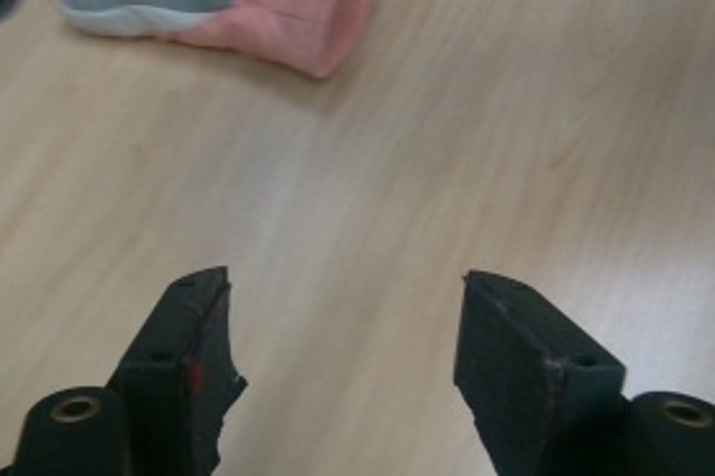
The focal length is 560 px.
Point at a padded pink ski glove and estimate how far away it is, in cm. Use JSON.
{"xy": [293, 26], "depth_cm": 30.0}
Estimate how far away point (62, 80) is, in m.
0.354
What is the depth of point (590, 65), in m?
0.311
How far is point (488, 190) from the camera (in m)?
0.293
